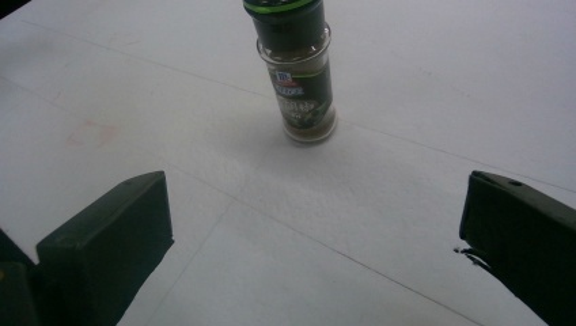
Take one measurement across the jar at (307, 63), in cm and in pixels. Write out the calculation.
Physical span: about 3.5 cm
Edge pixels: (270, 74), (328, 57)
Span in the image = sqrt((328 - 270)^2 + (74 - 57)^2) = 60 px
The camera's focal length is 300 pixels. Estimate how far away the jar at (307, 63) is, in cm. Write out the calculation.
Distance from the camera = focal length * physical span / span in the image = 300 * 3.5 / 60 = 17.5 cm
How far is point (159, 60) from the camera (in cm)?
32.3
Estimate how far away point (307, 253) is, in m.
0.178
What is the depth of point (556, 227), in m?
0.063
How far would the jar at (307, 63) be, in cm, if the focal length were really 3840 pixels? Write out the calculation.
Distance from the camera = focal length * physical span / span in the image = 3840 * 3.5 / 60 = 224.0 cm
